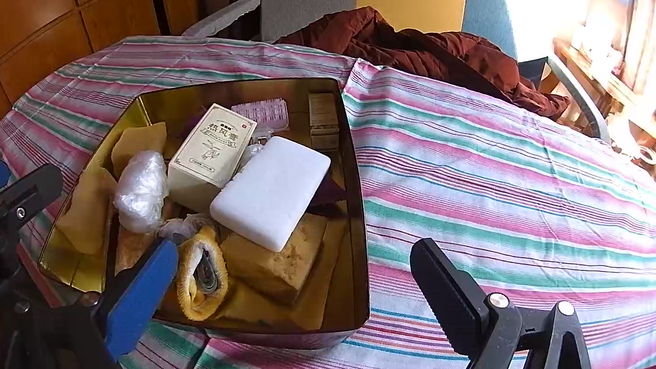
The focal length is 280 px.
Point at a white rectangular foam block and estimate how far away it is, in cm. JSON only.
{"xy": [265, 201], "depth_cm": 19.5}
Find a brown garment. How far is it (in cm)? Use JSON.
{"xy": [462, 59], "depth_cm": 49.7}
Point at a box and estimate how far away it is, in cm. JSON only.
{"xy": [207, 160], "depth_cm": 23.0}
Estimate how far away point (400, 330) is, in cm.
17.3
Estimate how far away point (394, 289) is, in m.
0.198
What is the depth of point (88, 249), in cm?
20.9
